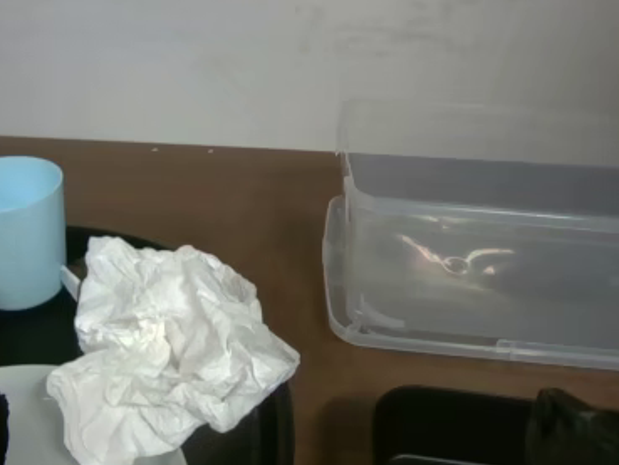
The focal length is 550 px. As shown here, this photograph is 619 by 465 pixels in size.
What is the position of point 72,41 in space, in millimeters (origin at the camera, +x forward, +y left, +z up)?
(554, 253, 205)

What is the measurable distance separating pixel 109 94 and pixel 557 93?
48.7 centimetres

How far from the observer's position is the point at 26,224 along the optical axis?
1.028ft

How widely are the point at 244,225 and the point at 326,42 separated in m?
0.223

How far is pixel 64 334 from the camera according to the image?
1.102 ft

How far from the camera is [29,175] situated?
13.91 inches

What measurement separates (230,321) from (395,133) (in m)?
0.252

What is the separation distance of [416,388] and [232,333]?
93mm

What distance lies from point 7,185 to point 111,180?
0.178 metres

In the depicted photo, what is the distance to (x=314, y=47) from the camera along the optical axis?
0.566 m

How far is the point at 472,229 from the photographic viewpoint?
30.8 cm

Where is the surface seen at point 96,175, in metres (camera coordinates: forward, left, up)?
(0.541, 0.219, 0.059)

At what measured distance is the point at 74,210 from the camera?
47.8cm

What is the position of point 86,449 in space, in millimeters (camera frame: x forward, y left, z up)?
(247, 104, -100)

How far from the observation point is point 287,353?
0.906 ft

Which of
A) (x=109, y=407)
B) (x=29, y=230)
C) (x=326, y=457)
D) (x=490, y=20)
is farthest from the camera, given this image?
(x=490, y=20)

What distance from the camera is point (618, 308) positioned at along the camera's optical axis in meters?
0.346

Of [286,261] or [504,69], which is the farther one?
[504,69]

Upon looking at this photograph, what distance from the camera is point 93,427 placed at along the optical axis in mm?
249

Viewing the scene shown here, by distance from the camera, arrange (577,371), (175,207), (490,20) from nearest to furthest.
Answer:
(577,371) < (175,207) < (490,20)

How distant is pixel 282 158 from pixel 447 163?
7.65 inches

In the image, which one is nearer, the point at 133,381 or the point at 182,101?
the point at 133,381
